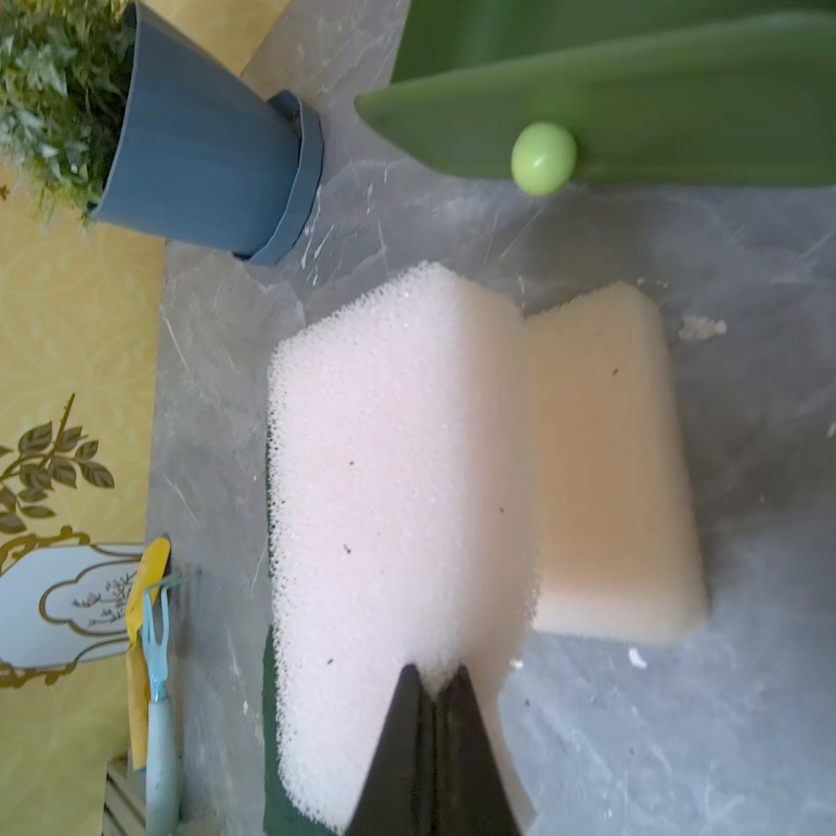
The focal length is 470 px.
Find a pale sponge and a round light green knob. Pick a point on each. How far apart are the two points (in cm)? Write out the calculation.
Pale sponge: at (621, 576), depth ≈ 15.5 cm
Round light green knob: at (546, 146), depth ≈ 16.4 cm
Difference across the image ≈ 13.9 cm
Depth difference = 16.4 - 15.5 = 0.9 cm
Total distance = sqrt(difference across the image^2 + depth difference^2) = sqrt(13.9^2 + 0.9^2) = 13.9 cm
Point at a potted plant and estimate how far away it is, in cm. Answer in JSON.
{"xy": [77, 88], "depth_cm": 29.3}
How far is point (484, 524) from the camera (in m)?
0.10
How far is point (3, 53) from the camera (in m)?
0.27
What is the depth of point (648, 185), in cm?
18.6
